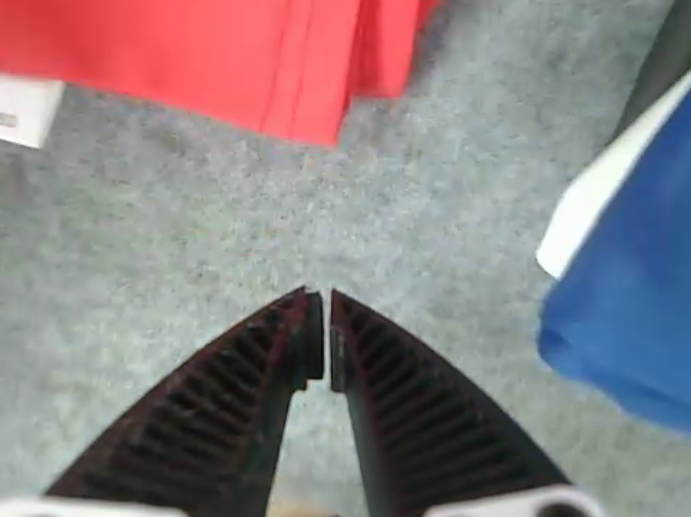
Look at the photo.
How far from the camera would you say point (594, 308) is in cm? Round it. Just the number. 13
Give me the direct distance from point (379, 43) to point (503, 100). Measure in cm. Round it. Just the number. 4
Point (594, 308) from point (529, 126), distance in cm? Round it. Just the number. 6
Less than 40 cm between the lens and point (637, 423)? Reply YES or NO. YES.
